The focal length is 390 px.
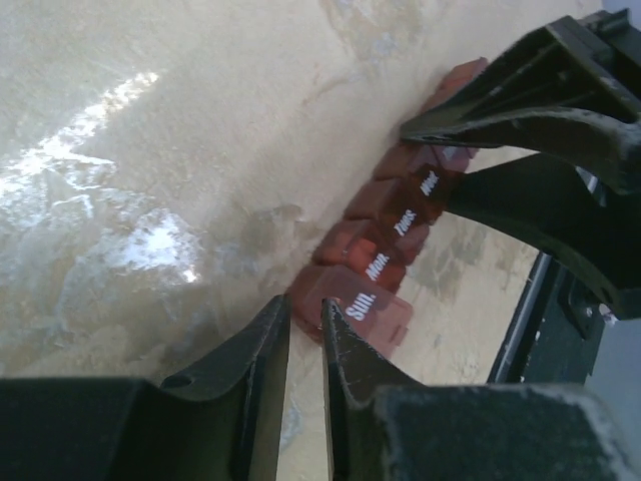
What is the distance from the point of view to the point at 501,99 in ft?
0.569

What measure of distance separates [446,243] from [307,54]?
0.143 meters

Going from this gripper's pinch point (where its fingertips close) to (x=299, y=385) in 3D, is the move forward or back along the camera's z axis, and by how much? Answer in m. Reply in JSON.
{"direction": "forward", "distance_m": 0.035}

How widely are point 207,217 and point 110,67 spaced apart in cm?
6.1

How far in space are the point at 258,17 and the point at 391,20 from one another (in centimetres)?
9.0

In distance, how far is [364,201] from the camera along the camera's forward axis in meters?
0.194

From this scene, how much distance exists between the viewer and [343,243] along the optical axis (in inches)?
6.98

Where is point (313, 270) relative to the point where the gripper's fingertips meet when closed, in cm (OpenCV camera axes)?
(0.2, -1.3, 2.6)

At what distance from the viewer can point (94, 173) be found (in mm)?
130

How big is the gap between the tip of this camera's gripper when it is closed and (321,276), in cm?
2.2

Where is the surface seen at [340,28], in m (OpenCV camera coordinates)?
(0.007, -0.110, 0.198)

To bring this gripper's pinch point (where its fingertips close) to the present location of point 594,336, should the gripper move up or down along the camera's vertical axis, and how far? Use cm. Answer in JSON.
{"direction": "down", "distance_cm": 7.2}

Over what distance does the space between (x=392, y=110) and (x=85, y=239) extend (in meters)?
0.168

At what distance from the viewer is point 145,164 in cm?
14.0

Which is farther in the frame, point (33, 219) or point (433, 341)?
point (433, 341)

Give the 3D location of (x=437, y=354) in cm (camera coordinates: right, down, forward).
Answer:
(7.1, 7.1, 25.0)

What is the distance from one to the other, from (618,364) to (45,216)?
0.565 metres

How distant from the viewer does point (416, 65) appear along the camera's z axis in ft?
0.774

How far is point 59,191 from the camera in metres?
0.124

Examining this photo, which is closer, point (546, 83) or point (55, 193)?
point (55, 193)

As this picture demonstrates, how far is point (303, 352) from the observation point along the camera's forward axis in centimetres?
18.4

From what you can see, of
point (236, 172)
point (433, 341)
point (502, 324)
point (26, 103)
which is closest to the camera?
point (26, 103)

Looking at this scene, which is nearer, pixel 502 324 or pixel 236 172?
pixel 236 172

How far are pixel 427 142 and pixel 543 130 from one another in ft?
0.211

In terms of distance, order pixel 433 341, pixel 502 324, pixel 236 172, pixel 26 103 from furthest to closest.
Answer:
1. pixel 502 324
2. pixel 433 341
3. pixel 236 172
4. pixel 26 103

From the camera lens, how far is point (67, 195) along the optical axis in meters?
0.125

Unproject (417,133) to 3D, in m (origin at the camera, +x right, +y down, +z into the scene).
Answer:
(0.046, -0.056, 0.199)
